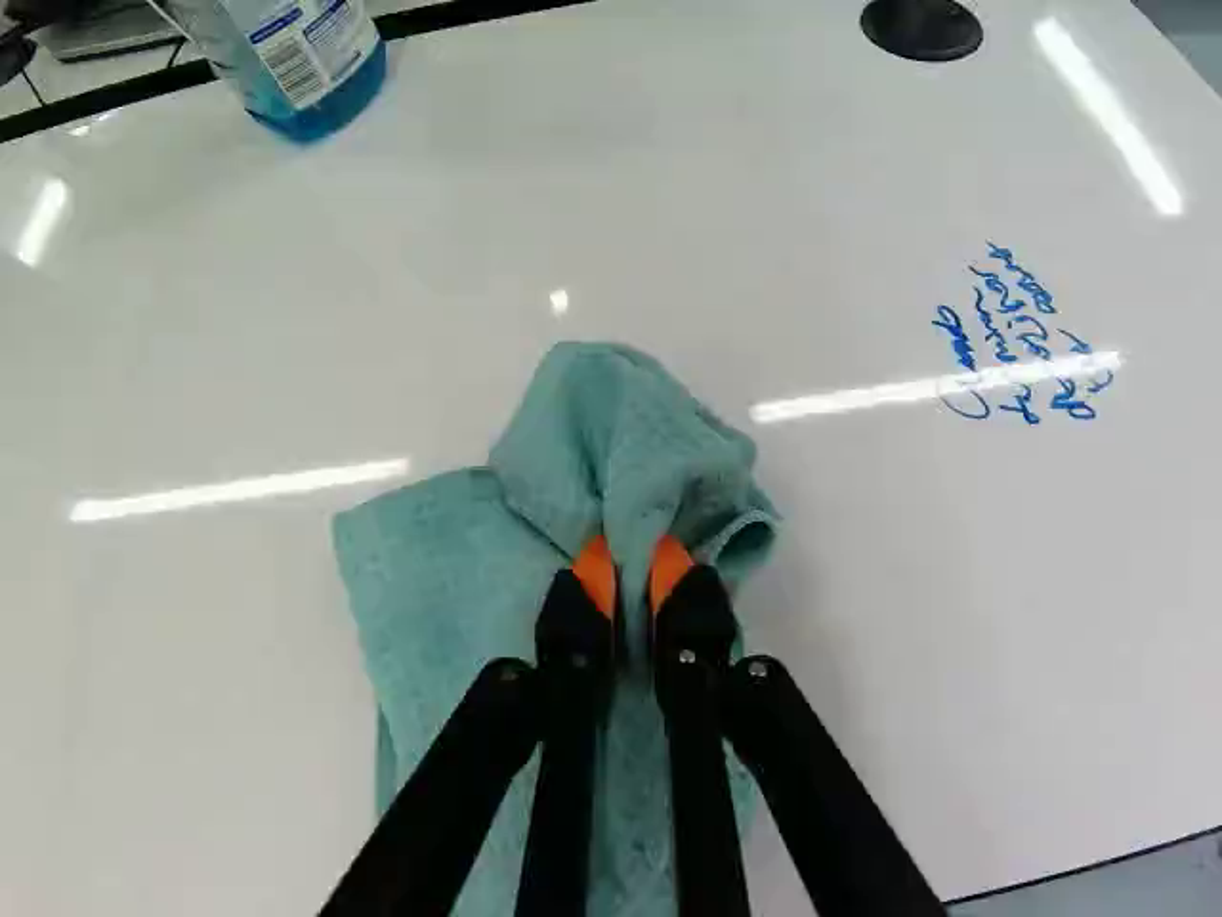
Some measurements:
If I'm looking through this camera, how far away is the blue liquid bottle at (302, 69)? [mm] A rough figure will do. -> 291 mm
